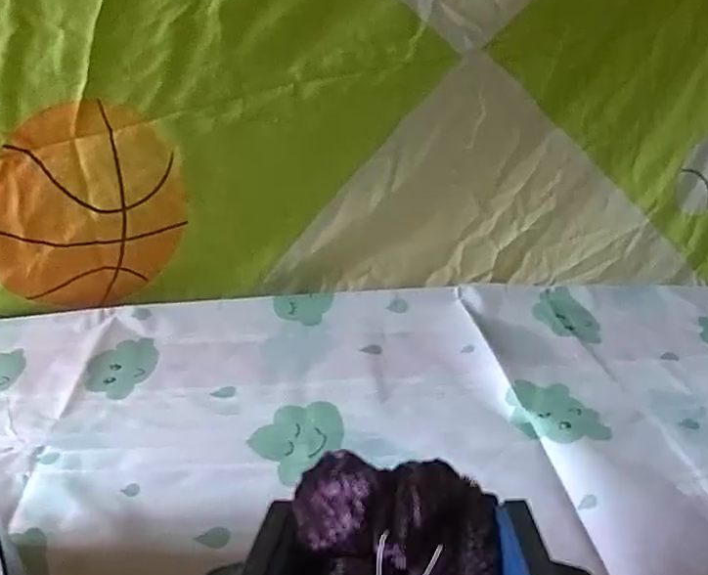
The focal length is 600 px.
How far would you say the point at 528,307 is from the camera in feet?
1.29

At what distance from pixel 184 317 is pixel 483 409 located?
207mm

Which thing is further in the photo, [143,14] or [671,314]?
[671,314]

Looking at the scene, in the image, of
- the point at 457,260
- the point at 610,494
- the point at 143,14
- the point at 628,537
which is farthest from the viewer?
the point at 457,260

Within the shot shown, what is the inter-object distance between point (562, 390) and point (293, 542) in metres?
0.23

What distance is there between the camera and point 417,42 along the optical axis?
0.34m

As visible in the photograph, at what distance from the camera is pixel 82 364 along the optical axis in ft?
1.11

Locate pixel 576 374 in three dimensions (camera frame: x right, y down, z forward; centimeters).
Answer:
(12.5, 4.7, 31.8)

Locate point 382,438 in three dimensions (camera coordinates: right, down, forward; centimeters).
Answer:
(1.3, 6.9, 26.9)

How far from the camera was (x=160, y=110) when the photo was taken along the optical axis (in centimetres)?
33.2

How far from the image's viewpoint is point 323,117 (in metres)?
0.36

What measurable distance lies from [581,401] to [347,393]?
0.400 ft

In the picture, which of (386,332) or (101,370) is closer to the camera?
(101,370)

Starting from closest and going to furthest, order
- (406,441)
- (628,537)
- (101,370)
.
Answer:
(628,537)
(406,441)
(101,370)

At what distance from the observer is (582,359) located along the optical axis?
0.34 m

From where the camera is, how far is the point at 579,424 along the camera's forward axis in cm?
26.9

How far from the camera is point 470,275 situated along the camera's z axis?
17.12 inches

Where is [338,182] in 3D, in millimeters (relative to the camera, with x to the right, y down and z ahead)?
(-10, -68, 384)

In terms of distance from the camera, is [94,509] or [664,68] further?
[664,68]

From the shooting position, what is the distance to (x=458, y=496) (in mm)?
109

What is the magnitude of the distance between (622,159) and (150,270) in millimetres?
345

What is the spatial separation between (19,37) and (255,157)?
0.560ft

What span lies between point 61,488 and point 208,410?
0.285 ft
